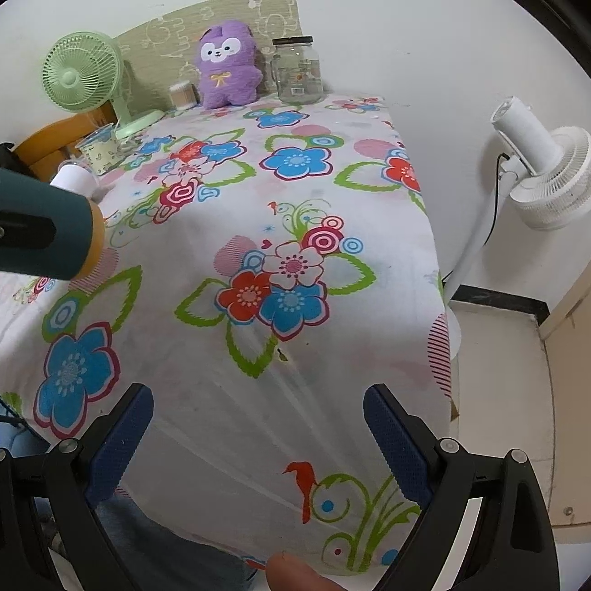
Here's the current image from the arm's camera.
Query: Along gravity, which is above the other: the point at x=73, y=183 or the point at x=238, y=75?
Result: the point at x=238, y=75
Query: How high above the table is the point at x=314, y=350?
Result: 0.0 centimetres
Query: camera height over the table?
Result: 13.9 centimetres
